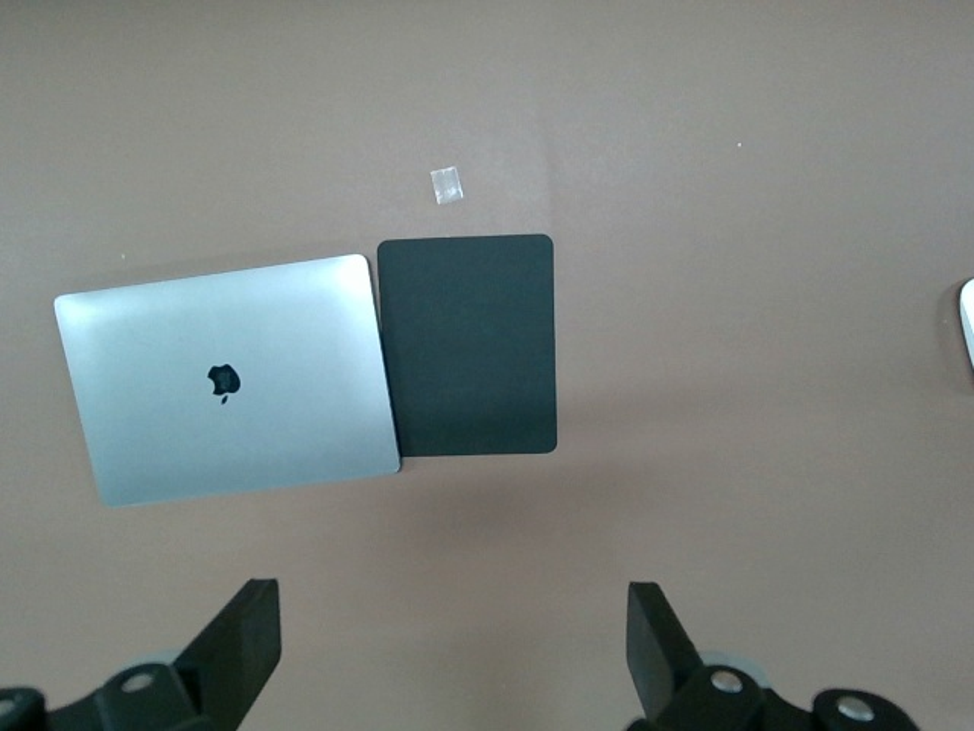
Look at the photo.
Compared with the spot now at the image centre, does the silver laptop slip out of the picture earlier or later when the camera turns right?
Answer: earlier
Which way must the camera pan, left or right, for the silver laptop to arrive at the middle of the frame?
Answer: left
